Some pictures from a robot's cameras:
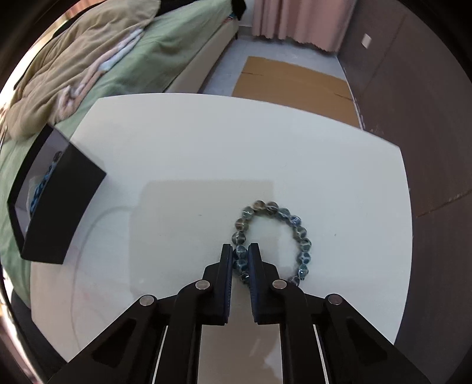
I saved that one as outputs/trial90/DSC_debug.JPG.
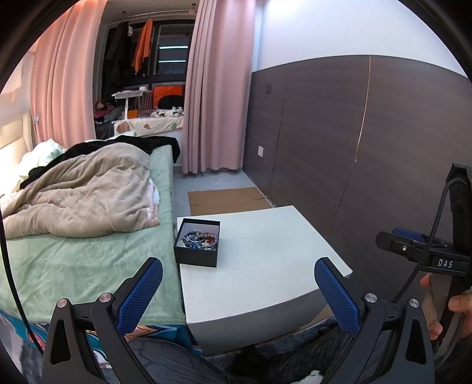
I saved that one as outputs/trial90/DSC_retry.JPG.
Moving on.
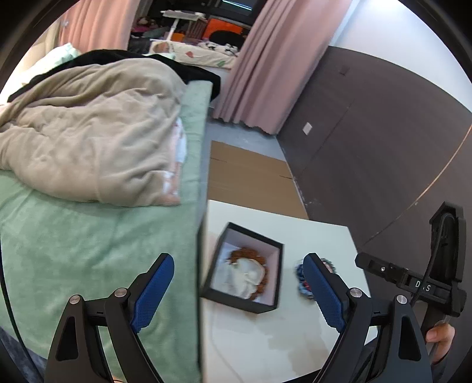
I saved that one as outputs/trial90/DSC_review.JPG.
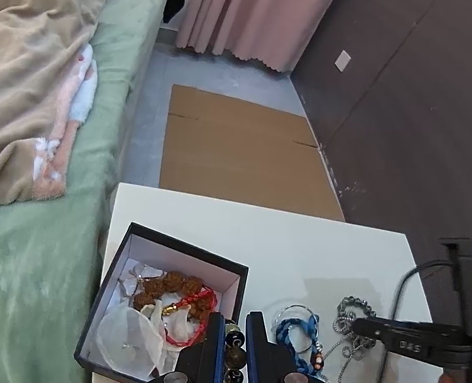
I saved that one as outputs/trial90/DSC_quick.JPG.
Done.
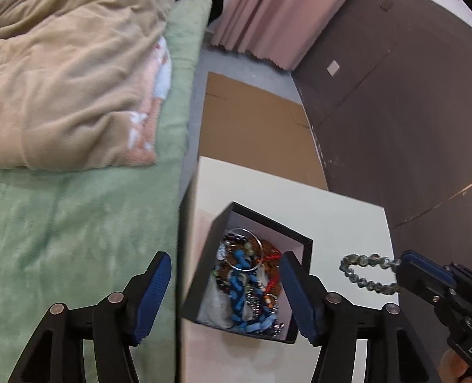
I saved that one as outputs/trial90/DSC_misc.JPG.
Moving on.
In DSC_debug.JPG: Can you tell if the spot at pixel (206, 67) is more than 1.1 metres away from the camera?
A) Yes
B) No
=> B)
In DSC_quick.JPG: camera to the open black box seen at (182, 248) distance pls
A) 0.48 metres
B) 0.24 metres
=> B)
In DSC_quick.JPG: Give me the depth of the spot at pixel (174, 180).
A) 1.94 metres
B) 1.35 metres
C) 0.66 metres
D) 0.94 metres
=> D)
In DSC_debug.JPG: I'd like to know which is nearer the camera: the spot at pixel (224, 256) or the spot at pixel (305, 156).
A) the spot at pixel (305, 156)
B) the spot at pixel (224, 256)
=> B)
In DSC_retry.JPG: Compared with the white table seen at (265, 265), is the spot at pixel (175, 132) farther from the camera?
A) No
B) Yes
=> B)
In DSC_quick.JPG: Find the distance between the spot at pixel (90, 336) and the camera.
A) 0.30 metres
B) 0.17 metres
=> B)
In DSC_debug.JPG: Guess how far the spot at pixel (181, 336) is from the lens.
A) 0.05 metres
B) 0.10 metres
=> A)
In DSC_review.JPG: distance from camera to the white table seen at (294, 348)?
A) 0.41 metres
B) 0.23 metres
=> B)
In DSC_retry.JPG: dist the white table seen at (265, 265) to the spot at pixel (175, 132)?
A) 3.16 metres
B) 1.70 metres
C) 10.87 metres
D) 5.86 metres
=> B)
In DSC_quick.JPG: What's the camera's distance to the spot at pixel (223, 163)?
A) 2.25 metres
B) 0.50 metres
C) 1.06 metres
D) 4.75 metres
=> C)
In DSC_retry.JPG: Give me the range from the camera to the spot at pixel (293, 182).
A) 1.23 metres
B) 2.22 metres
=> A)
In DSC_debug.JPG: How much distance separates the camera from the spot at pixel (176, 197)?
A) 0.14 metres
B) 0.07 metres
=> A)
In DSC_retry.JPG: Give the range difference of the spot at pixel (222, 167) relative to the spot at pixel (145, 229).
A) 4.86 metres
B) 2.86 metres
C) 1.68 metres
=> C)
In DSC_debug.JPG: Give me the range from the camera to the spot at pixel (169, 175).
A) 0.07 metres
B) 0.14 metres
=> B)
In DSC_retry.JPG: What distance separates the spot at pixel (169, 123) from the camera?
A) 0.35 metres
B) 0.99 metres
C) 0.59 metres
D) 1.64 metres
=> D)
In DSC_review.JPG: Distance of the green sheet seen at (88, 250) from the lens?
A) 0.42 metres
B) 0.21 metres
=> B)
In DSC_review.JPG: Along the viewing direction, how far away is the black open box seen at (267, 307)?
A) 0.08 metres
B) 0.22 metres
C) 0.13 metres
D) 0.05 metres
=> B)
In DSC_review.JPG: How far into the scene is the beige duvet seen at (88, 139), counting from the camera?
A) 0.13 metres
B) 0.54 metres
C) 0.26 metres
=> C)
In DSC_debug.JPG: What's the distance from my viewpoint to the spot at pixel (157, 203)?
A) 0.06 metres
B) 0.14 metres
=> B)
